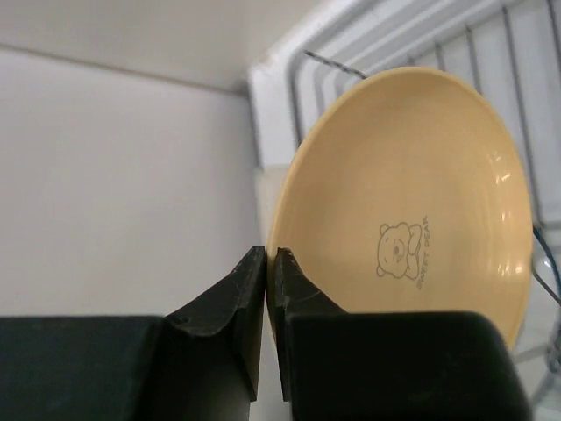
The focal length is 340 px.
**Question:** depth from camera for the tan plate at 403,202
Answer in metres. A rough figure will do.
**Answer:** 0.19 metres

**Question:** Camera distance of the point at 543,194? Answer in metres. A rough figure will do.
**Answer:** 0.30 metres

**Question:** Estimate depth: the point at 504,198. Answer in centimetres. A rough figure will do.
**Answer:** 22 centimetres

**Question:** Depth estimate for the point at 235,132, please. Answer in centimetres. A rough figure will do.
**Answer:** 75 centimetres

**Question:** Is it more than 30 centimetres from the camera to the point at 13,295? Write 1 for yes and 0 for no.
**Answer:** 1

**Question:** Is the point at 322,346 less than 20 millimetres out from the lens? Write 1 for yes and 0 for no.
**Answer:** 0

